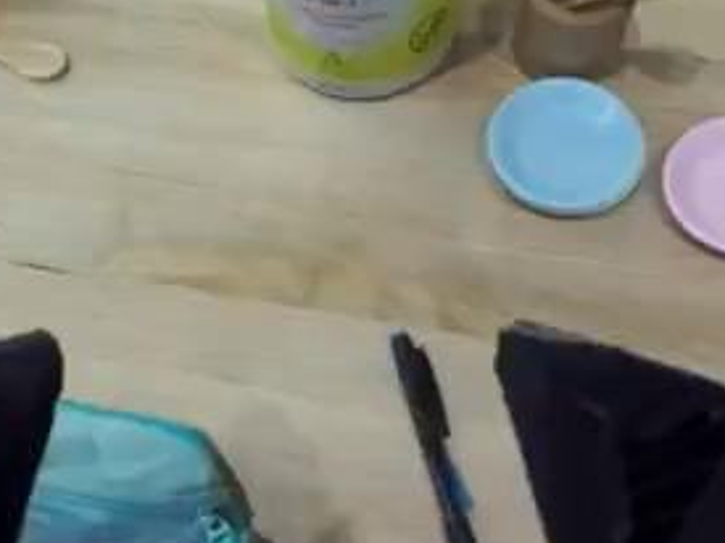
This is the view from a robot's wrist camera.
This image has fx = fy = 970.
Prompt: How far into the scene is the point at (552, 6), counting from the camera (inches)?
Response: That's 19.6in.

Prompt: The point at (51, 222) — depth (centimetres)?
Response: It's roughly 52.3cm from the lens.

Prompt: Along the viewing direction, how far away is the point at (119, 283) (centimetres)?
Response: 50.7cm.

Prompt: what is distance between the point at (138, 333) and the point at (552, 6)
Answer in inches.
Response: About 10.6in apart.

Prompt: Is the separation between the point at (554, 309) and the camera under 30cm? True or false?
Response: False

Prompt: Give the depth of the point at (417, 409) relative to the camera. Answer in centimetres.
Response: Estimated at 46.8cm.

